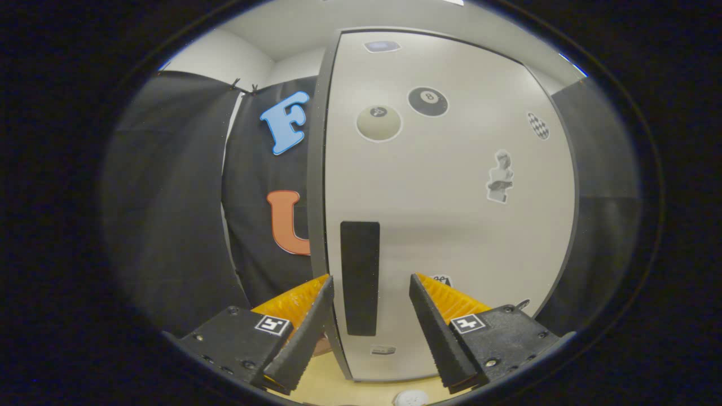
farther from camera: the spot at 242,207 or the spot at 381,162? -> the spot at 242,207
